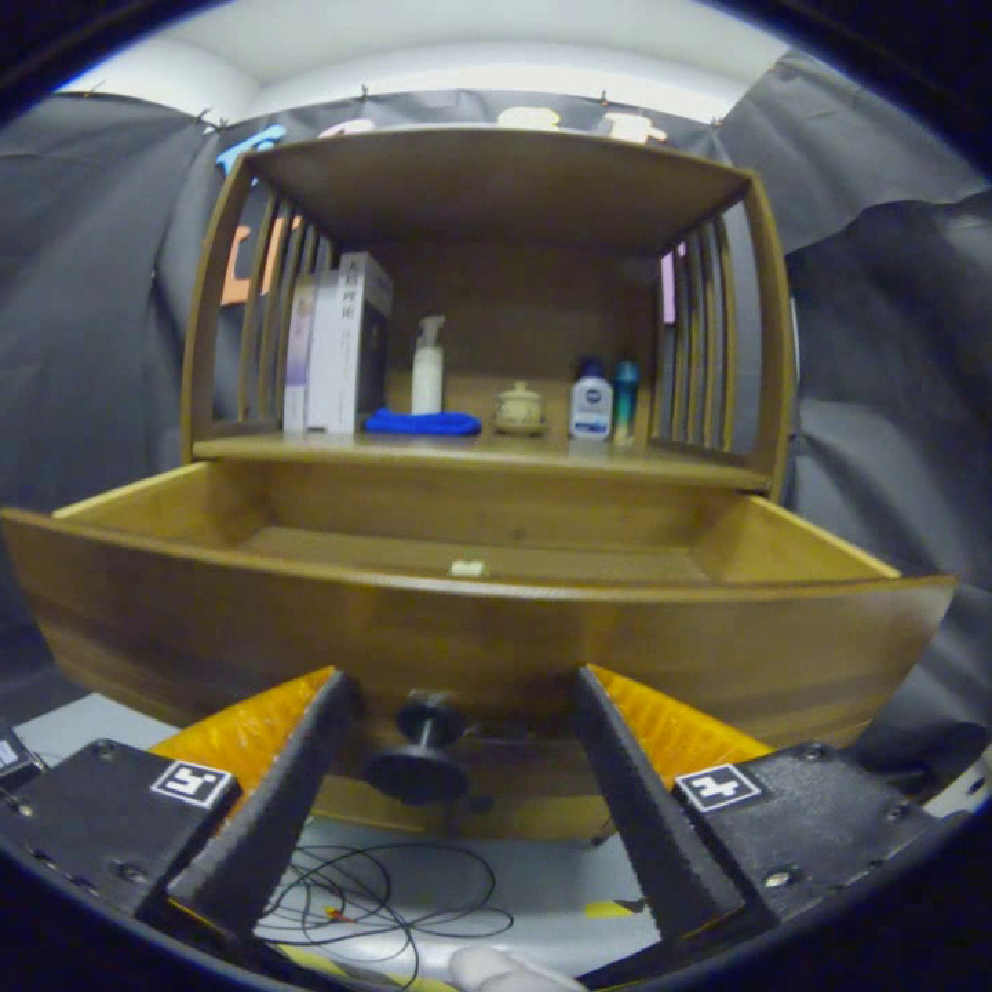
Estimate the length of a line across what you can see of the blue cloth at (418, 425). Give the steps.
True span ≈ 14.9 cm
Opposite edges: (365, 423), (481, 429)
Apparent span = √((481 - 365)² + (429 - 423)²) = 116 px
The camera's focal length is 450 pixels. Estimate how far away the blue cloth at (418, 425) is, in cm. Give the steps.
Depth = focal length · true span / apparent span = 450 · 14.9 / 116 = 57.8 cm
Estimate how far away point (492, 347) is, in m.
0.676
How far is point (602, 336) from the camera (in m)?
0.660
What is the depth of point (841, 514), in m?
0.716
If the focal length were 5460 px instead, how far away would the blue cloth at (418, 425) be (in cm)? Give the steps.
Depth = focal length · true span / apparent span = 5460 · 14.9 / 116 = 701.3 cm
